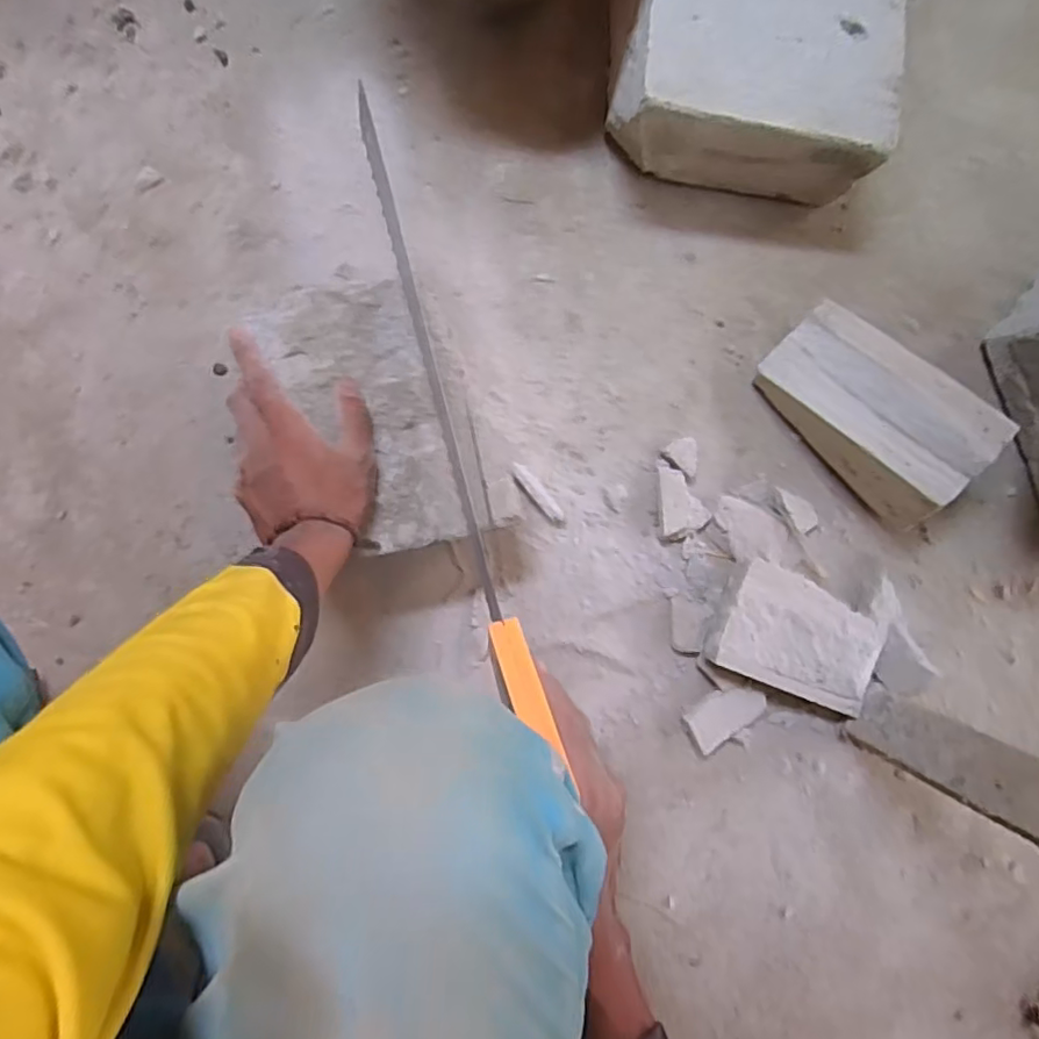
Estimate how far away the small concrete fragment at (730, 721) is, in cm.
62.6
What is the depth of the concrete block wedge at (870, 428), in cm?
60.9
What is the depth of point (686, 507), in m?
0.614
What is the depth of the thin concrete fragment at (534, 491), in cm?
60.3
